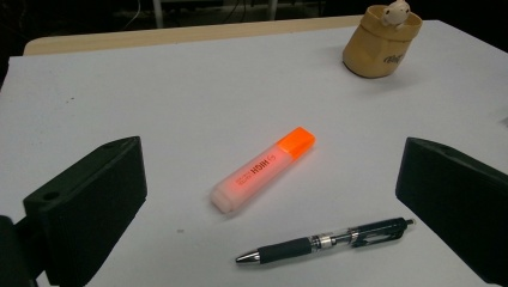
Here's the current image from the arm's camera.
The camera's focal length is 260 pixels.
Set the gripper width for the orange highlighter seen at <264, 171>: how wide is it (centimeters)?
2.4 centimeters.
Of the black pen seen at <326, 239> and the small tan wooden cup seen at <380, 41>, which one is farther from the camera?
The small tan wooden cup.
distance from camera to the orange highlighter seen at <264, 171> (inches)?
8.7 inches.
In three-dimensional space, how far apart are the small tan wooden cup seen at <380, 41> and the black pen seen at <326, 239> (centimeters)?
27.8 centimeters.
